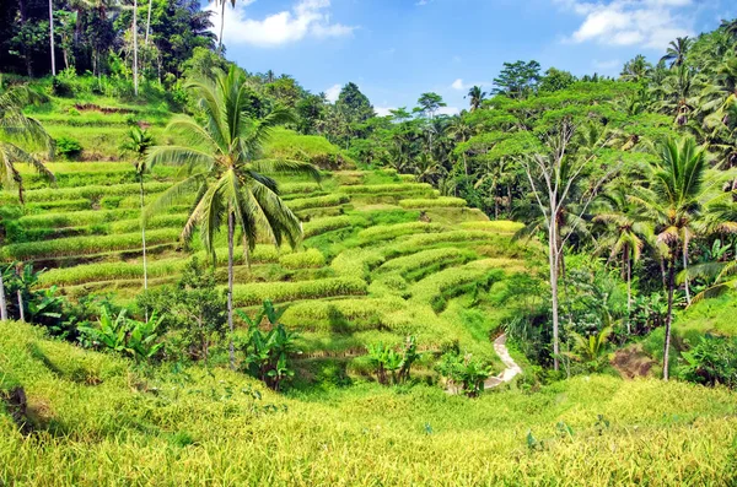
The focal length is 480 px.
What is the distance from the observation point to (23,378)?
702 cm

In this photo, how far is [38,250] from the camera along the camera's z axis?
59.0 feet

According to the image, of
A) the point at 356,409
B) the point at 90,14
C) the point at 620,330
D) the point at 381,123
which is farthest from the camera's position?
the point at 381,123

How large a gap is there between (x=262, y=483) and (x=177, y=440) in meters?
2.54

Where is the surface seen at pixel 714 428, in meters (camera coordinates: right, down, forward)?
(4.36, 2.34, 6.01)

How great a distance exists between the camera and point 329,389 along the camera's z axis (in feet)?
47.0

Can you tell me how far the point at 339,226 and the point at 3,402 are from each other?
2017 cm

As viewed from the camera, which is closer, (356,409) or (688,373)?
(356,409)

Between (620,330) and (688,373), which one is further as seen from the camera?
(620,330)

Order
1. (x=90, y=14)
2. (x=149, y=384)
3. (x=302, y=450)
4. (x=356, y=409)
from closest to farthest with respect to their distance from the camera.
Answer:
(x=302, y=450), (x=149, y=384), (x=356, y=409), (x=90, y=14)

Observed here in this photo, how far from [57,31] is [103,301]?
94.5 feet

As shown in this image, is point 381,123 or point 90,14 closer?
point 90,14

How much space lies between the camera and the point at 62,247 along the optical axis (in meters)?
18.4

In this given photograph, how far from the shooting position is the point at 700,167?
1323cm

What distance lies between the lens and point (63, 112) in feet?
96.3

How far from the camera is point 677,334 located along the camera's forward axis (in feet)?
60.3

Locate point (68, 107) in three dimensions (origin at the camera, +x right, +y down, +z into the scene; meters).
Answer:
(-18.75, -8.51, 29.73)

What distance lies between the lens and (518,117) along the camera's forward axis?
62.3 ft

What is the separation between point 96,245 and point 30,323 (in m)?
6.93

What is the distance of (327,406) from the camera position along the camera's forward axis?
1191 centimetres

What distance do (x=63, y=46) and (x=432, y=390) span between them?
3480 cm

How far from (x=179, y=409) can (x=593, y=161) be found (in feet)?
53.4

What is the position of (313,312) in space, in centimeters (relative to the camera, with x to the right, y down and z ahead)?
(-188, 237, 1642)
